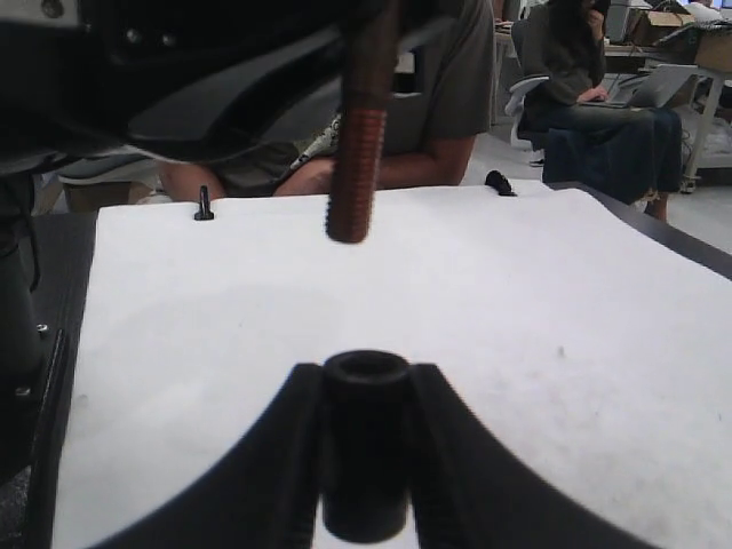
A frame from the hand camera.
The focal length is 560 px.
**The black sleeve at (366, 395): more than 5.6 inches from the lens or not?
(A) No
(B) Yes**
(A) No

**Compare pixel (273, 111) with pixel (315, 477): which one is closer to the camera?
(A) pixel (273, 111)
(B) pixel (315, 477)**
(B) pixel (315, 477)

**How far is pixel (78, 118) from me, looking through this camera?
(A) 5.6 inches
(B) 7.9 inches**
(A) 5.6 inches

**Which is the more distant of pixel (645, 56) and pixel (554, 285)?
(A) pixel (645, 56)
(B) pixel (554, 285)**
(A) pixel (645, 56)

